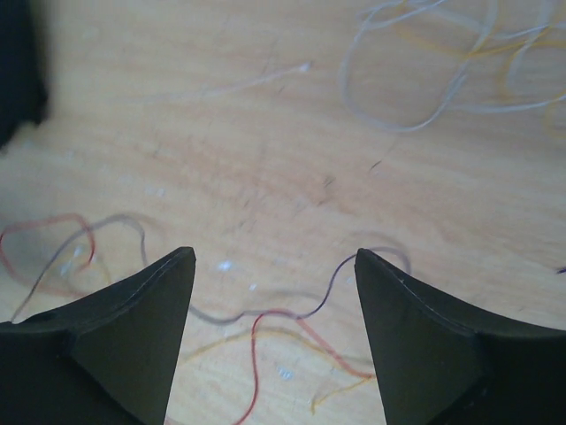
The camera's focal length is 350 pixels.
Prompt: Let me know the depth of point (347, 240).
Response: 0.316 meters

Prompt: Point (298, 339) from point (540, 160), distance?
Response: 0.256 meters

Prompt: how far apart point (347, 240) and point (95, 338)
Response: 0.262 meters

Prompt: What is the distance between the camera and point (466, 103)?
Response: 0.295 meters

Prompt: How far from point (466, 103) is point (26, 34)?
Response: 0.469 meters

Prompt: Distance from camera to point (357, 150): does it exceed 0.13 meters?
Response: yes

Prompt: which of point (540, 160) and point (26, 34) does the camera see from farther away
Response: point (26, 34)

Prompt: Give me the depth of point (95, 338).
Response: 0.073 meters

